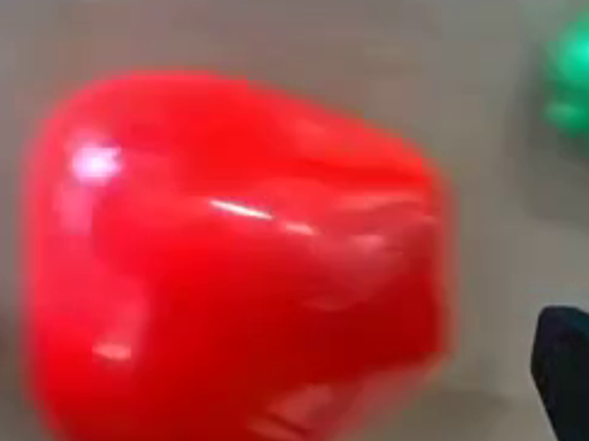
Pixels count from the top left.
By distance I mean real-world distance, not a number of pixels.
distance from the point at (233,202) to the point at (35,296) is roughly 1.0 in
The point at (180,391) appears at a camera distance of 3.4 in.
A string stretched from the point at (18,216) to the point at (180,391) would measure 1.4 in.
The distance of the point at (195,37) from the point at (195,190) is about 1.1 in.
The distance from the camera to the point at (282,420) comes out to 3.6 in.
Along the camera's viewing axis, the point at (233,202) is 3.3 in out.
